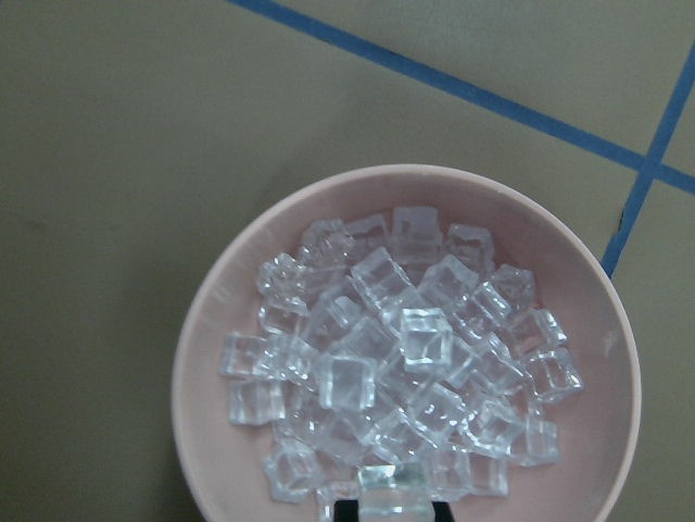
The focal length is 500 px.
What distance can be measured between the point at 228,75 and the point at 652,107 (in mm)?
258

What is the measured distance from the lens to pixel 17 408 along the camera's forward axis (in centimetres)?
31.2

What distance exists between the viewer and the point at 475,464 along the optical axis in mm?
263

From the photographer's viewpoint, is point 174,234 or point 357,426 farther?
point 174,234

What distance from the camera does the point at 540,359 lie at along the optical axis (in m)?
0.258

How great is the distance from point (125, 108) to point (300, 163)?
0.110m

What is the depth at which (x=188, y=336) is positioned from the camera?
21.3cm

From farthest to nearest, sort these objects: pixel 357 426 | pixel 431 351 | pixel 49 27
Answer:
pixel 49 27, pixel 357 426, pixel 431 351

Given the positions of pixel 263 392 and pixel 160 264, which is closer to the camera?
pixel 263 392

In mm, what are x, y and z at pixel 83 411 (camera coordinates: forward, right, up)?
(312, -166, -95)

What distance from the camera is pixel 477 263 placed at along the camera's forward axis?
0.851ft

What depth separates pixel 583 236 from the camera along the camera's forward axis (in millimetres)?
310

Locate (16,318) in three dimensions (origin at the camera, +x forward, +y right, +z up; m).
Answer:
(0.309, -0.205, -0.036)

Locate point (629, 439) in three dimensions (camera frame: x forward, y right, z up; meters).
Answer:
(0.218, 0.122, -0.079)

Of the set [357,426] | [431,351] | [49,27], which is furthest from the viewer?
[49,27]

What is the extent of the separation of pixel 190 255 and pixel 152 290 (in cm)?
3.2

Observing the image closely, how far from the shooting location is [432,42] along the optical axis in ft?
0.991

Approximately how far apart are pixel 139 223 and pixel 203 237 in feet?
0.131

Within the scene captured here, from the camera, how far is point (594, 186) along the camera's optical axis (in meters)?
0.308

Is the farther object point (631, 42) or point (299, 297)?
point (631, 42)

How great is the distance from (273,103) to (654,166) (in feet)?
0.775

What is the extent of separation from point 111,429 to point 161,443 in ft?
0.106

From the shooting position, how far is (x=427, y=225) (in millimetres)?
260
